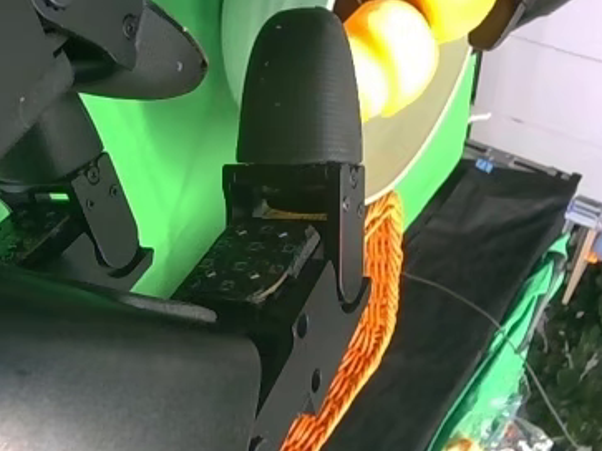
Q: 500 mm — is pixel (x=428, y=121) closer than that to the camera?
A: yep
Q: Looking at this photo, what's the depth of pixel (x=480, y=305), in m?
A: 1.104 m
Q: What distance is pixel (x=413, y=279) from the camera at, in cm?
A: 115.1 cm
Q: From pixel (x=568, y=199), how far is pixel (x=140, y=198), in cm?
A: 107.1 cm
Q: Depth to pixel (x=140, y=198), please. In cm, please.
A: 34.5 cm
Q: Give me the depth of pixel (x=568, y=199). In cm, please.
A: 123.7 cm
